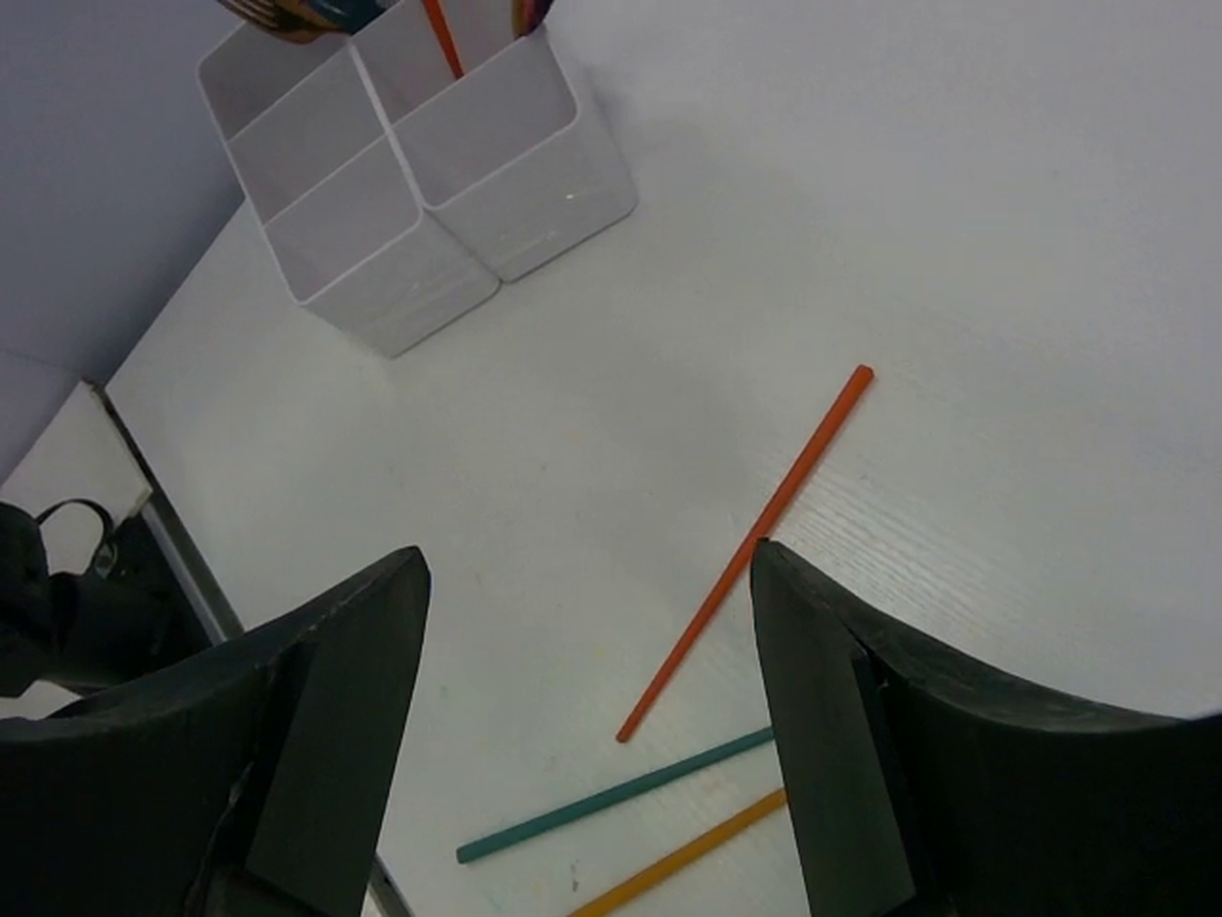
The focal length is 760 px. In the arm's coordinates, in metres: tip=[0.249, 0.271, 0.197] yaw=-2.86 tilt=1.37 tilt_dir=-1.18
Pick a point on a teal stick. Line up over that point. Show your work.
Teal stick: at (569, 812)
Going straight down, the gripper lands at: (810, 695)
Error right in the picture ≈ -0.105 m
Error up in the picture ≈ -0.038 m
Picture right, in the arm's axes = (cos(yaw), sin(yaw)) = (cos(-2.86), sin(-2.86)) = (-0.961, -0.278)
Picture up, in the arm's axes = (-sin(yaw), cos(yaw)) = (0.278, -0.961)
Move = error right * picture right + error up * picture up = -0.105 * (-0.961, -0.278) + (-0.038) * (0.278, -0.961) = (0.090, 0.066) m
New position = tip + move = (0.249, 0.271) + (0.090, 0.066) = (0.339, 0.337) m
Distance to move = sqrt(0.090^2 + 0.066^2) = 0.112 m
Already lined up (within 0.02 m)? 0.112 >= 0.02, so no
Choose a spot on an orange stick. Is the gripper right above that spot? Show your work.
Orange stick: at (863, 373)
Going straight down, the gripper lands at: (810, 695)
Error right in the picture ≈ 0.041 m
Error up in the picture ≈ 0.125 m
Picture right, in the arm's axes = (cos(yaw), sin(yaw)) = (cos(-2.86), sin(-2.86)) = (-0.961, -0.278)
Picture up, in the arm's axes = (-sin(yaw), cos(yaw)) = (0.278, -0.961)
Move = error right * picture right + error up * picture up = 0.041 * (-0.961, -0.278) + 0.125 * (0.278, -0.961) = (-0.005, -0.132) m
New position = tip + move = (0.249, 0.271) + (-0.005, -0.132) = (0.244, 0.139) m
Distance to move = sqrt((-0.005)^2 + (-0.132)^2) = 0.132 m
Lined up (within 0.02 m)? 0.132 >= 0.02, so no
